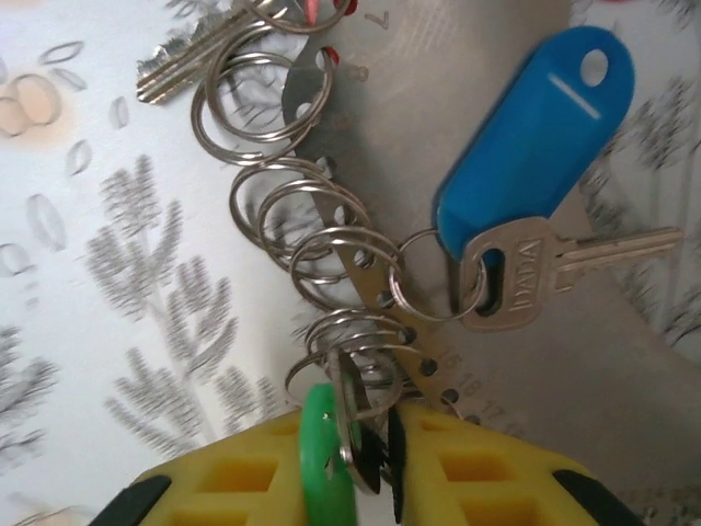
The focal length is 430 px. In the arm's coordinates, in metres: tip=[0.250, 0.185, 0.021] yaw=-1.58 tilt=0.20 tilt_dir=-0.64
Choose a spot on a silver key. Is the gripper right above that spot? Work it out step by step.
Silver key: pixel (526, 269)
Spot straight below the gripper: (359, 425)
Offset right in the image ≈ 0.036 m
Offset up in the image ≈ 0.033 m
Image right, in the arm's axes = (cos(yaw), sin(yaw)) = (cos(-1.58), sin(-1.58)) = (-0.009, -1.000)
Image up, in the arm's axes = (-sin(yaw), cos(yaw)) = (1.000, -0.009)
Move = offset right · image right + offset up · image up = 0.036 · (-0.009, -1.000) + 0.033 · (1.000, -0.009) = (0.033, -0.036) m
Goal = tip + move = (0.250, 0.185) + (0.033, -0.036) = (0.283, 0.149) m
Length of the move = √(0.033² + (-0.036)²) = 0.049 m
Lined up (within 0.02 m)? 0.049 ≥ 0.02, so no
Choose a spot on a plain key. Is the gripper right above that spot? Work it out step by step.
Plain key: pixel (187, 60)
Spot straight below the gripper: (359, 425)
Offset right in the image ≈ -0.031 m
Offset up in the image ≈ 0.076 m
Image right, in the arm's axes = (cos(yaw), sin(yaw)) = (cos(-1.58), sin(-1.58)) = (-0.009, -1.000)
Image up, in the arm's axes = (-sin(yaw), cos(yaw)) = (1.000, -0.009)
Move = offset right · image right + offset up · image up = -0.031 · (-0.009, -1.000) + 0.076 · (1.000, -0.009) = (0.076, 0.030) m
Goal = tip + move = (0.250, 0.185) + (0.076, 0.030) = (0.326, 0.215) m
Length of the move = √(0.076² + 0.030²) = 0.082 m
Lined up (within 0.02 m)? 0.082 ≥ 0.02, so no
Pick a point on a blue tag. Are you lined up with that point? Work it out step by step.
Blue tag: pixel (537, 136)
Spot straight below the gripper: (359, 425)
Offset right in the image ≈ 0.035 m
Offset up in the image ≈ 0.060 m
Image right, in the arm's axes = (cos(yaw), sin(yaw)) = (cos(-1.58), sin(-1.58)) = (-0.009, -1.000)
Image up, in the arm's axes = (-sin(yaw), cos(yaw)) = (1.000, -0.009)
Move = offset right · image right + offset up · image up = 0.035 · (-0.009, -1.000) + 0.060 · (1.000, -0.009) = (0.060, -0.036) m
Goal = tip + move = (0.250, 0.185) + (0.060, -0.036) = (0.310, 0.149) m
Length of the move = √(0.060² + (-0.036)²) = 0.070 m
Lined up (within 0.02 m)? 0.070 ≥ 0.02, so no
